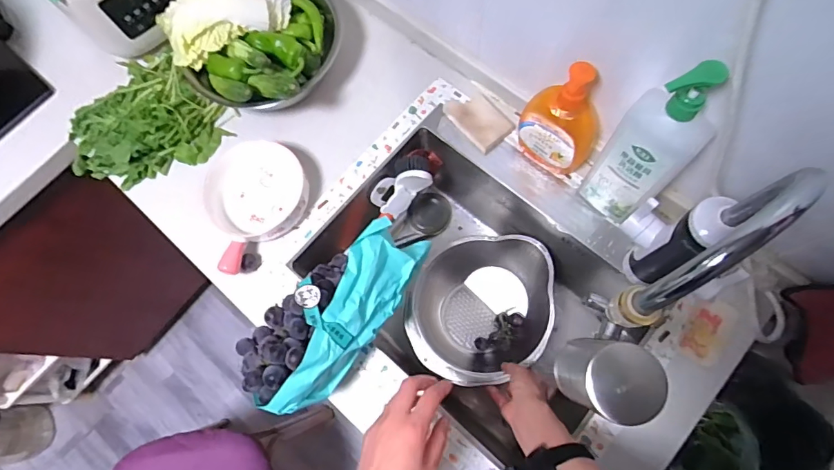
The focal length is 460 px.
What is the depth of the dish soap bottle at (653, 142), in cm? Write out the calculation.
Edge pixels: (725, 64), (593, 207)
Actual size: about 23.3 cm
Size in pixels = sqrt((725 - 593)^2 + (207 - 64)^2) = 195 px
Distance from the camera = focal length * actual size / size in pixels = 460 * 23.3 / 195 = 55.0 cm
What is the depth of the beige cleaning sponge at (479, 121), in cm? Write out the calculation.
Edge pixels: (450, 100), (496, 146)
Actual size: about 10.2 cm
Size in pixels = sqrt((496 - 450)^2 + (146 - 100)^2) = 65 px
Distance from the camera = focal length * actual size / size in pixels = 460 * 10.2 / 65 = 72.2 cm
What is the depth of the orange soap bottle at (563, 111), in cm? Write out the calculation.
Edge pixels: (573, 63), (572, 172)
Actual size: about 14.9 cm
Size in pixels = sqrt((573 - 572)^2 + (172 - 63)^2) = 109 px
Distance from the camera = focal length * actual size / size in pixels = 460 * 14.9 / 109 = 62.9 cm
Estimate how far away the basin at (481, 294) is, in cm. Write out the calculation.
Edge pixels: (476, 235), (476, 387)
Actual size: about 25.1 cm
Size in pixels = 387 - 235 = 152 px
Distance from the camera = focal length * actual size / size in pixels = 460 * 25.1 / 152 = 76.0 cm
